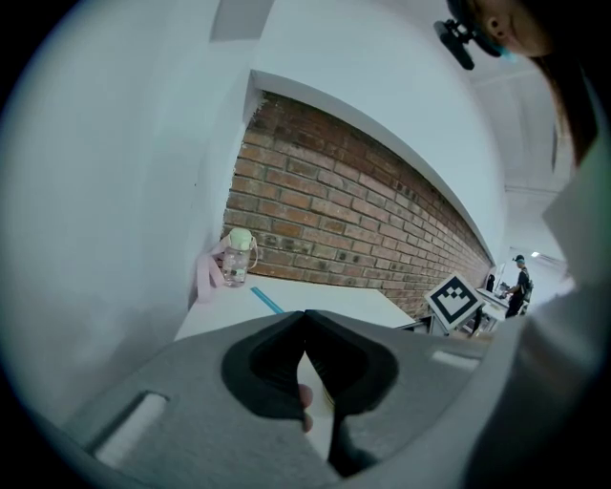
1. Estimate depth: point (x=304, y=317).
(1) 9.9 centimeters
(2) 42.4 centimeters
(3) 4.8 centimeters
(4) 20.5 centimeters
1
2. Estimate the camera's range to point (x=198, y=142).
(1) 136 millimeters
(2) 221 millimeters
2
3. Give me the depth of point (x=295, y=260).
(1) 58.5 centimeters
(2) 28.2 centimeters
1
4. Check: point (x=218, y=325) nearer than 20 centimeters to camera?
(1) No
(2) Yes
1
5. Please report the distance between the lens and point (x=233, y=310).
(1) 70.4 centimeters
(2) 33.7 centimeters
2
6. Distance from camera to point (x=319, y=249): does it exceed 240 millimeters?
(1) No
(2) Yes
2
